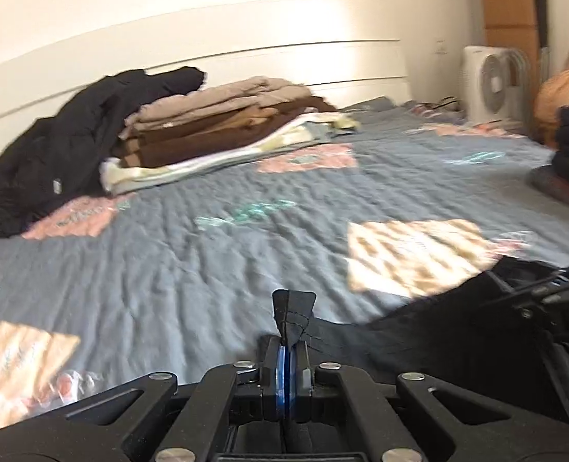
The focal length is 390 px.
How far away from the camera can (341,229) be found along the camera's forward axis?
21.79 inches

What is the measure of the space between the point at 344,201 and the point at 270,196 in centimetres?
15.1

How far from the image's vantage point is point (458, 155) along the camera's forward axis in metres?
0.821

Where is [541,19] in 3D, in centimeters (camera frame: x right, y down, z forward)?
(114.7, -97.9, 126.1)

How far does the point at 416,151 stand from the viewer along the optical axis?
878 millimetres

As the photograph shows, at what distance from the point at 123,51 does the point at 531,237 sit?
1252 millimetres

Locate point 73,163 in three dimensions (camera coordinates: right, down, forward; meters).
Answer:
(-0.491, -0.163, 0.797)

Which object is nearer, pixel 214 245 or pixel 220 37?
pixel 214 245

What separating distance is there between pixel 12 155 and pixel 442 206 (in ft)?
3.217

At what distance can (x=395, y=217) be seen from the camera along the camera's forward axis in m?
0.570

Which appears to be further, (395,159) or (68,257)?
(395,159)

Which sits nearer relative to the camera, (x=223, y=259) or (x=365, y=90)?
(x=223, y=259)

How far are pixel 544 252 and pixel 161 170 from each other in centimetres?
79.7

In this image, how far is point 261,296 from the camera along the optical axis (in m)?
0.429

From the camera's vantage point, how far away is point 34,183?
760mm

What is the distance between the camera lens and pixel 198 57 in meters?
1.200

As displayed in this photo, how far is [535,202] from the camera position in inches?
21.49
